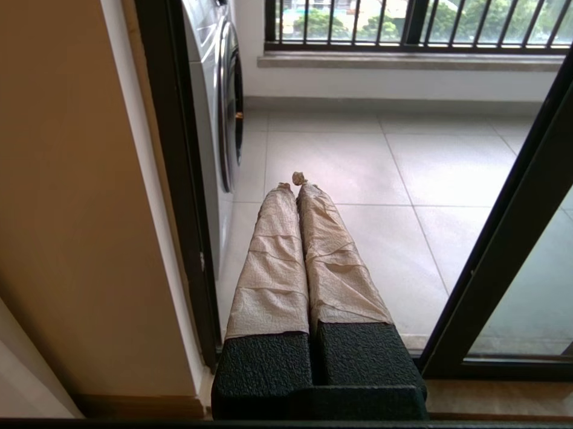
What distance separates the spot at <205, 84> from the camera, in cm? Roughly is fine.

Roughly 82 cm.

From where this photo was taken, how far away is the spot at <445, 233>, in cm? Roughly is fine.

Roughly 147 cm.

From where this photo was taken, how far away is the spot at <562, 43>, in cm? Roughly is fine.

Roughly 210 cm.

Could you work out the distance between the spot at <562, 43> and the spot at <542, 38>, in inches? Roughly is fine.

Roughly 4 in.

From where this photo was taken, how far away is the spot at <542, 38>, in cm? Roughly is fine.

Roughly 209 cm.

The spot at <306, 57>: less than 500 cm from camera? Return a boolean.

True

